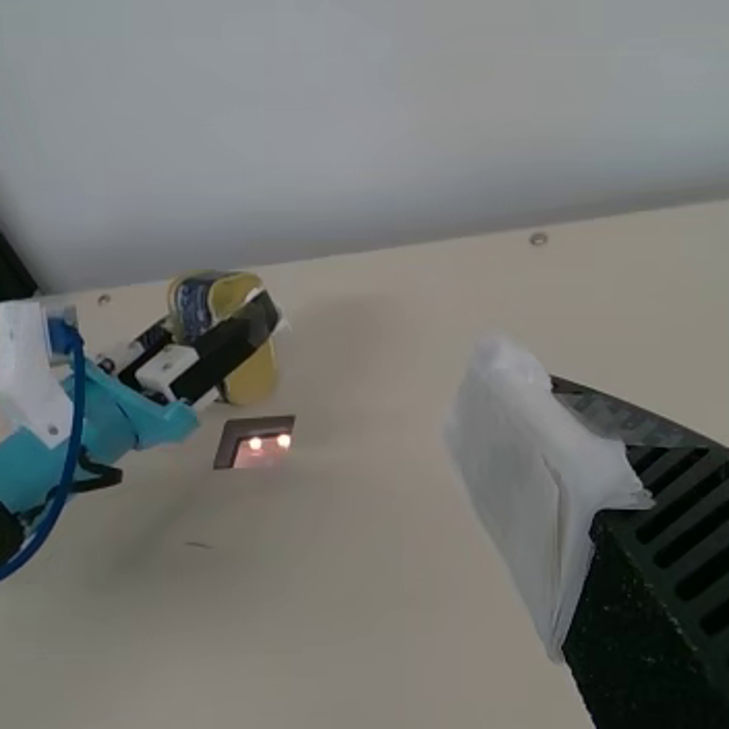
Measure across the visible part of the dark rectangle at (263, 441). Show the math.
Actual span ≈ 5.8 cm
Opposite edges: (220, 445), (291, 439)
Span in the image = √((291 - 220)² + (445 - 439)²) = 71 px
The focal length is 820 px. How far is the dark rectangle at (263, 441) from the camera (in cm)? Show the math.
Distance = focal length · actual span / span in the image = 820 · 5.8 / 71 = 67.0 cm
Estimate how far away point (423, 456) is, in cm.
58.4
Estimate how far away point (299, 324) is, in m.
0.72
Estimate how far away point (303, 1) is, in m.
0.66
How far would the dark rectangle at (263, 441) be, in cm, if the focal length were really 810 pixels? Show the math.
Distance = focal length · actual span / span in the image = 810 · 5.8 / 71 = 66.2 cm
